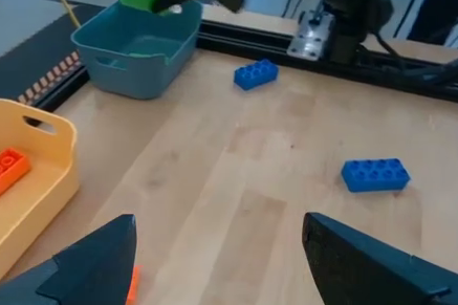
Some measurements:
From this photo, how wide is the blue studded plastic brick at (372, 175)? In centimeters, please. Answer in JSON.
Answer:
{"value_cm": 3.5}
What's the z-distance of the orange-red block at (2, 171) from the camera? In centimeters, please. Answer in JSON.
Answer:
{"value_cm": 38.3}
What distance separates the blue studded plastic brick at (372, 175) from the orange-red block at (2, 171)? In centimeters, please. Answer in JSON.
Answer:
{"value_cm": 41.7}
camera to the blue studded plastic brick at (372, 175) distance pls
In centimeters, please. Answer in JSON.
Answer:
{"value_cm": 37.7}
